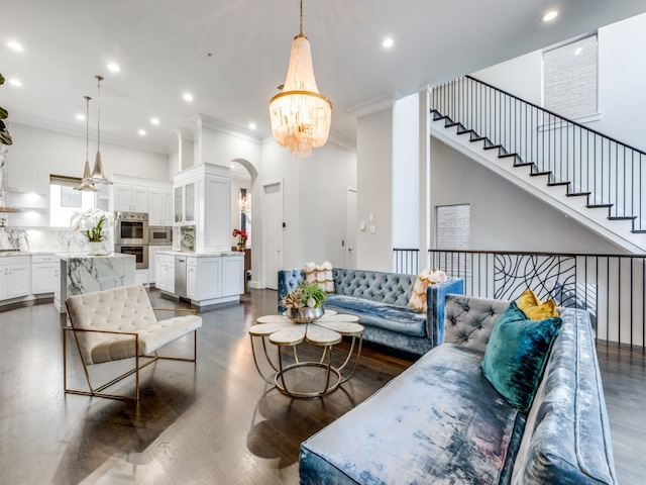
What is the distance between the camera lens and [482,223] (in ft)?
20.6

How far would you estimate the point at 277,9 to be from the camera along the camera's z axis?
313cm

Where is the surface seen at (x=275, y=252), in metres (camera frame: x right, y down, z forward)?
(-1.10, 0.22, 6.94)

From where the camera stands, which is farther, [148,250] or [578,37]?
[148,250]

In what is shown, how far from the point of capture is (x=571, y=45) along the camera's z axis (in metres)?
5.61

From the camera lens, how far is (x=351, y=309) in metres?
3.61

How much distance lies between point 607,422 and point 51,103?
25.9 feet

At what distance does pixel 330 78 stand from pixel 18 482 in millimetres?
5003

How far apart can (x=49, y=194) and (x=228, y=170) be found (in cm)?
383

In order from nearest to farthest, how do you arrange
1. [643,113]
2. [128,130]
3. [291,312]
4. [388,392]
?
1. [388,392]
2. [291,312]
3. [643,113]
4. [128,130]

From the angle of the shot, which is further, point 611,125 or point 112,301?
point 611,125

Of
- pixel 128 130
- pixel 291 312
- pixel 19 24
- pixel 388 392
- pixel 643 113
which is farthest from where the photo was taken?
pixel 128 130

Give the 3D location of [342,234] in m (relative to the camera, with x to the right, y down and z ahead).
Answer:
(0.48, -0.18, 7.36)

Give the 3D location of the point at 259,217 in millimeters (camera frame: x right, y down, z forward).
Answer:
(-1485, -582, 7129)

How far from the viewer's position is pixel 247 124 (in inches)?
250

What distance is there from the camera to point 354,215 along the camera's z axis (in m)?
7.73

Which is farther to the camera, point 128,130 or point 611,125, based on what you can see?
point 128,130

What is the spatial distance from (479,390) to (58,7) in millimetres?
5065

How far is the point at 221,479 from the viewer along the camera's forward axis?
1.57 metres

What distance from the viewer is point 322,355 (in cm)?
328

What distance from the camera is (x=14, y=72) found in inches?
175

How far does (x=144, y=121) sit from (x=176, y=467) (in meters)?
6.54

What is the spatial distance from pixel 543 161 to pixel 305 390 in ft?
19.8
